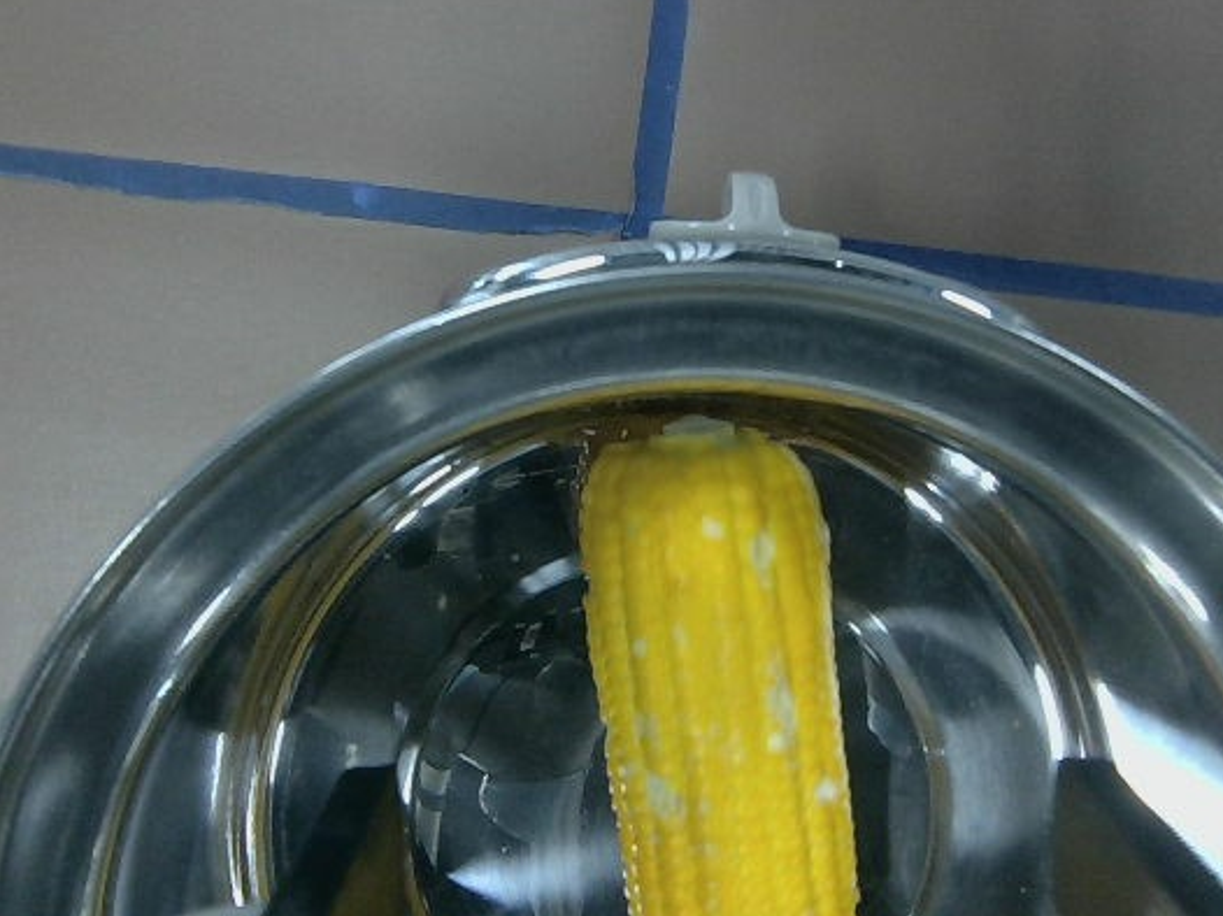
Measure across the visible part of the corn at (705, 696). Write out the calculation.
Physical size ≈ 4.5 cm
Edges: (603, 705), (835, 685)
Size in pixels = sqrt((835 - 603)^2 + (705 - 685)^2) = 233 px
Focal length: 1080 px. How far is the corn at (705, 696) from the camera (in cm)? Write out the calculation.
Distance from the camera = focal length * physical size / size in pixels = 1080 * 4.5 / 233 = 20.9 cm
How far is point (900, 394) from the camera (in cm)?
17.3
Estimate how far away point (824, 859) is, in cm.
20.7
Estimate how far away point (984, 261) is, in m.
0.30
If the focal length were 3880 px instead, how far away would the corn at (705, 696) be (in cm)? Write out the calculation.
Distance from the camera = focal length * physical size / size in pixels = 3880 * 4.5 / 233 = 74.9 cm
